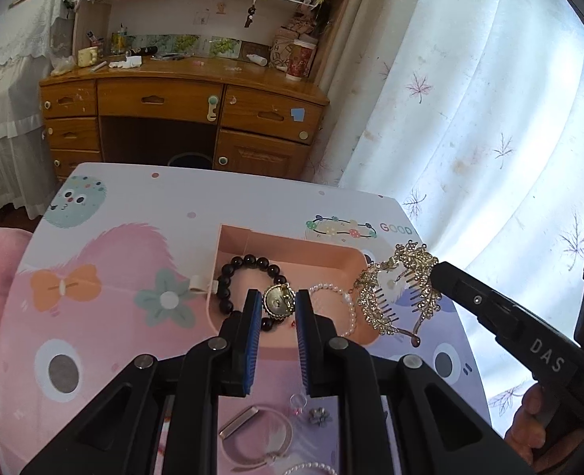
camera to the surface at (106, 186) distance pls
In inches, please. 11.9 inches
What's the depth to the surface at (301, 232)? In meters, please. 0.364 meters
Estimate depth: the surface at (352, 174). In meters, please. 0.573 meters
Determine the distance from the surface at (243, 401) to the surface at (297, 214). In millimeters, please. 283 millimeters
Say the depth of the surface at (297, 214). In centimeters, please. 39.0 centimeters
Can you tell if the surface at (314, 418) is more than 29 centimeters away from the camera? nope
